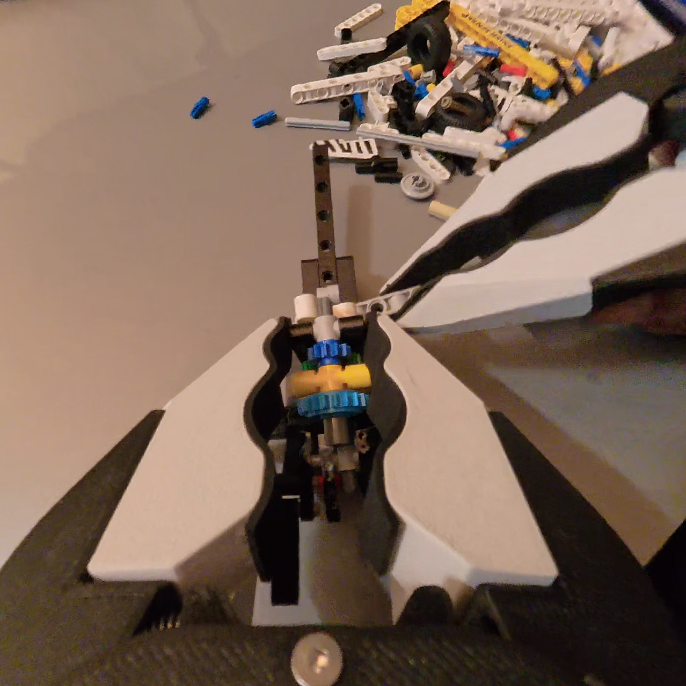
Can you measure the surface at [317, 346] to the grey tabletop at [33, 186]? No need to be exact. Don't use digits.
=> Eight inches
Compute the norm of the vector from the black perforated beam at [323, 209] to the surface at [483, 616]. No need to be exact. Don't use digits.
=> Seven inches
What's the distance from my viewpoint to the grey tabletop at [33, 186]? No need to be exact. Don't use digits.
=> Nine inches
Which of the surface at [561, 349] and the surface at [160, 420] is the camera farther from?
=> The surface at [561, 349]
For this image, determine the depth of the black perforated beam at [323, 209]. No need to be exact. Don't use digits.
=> Eight inches
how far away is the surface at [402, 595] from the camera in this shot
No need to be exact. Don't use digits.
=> Five inches
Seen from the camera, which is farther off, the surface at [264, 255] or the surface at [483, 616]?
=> The surface at [264, 255]
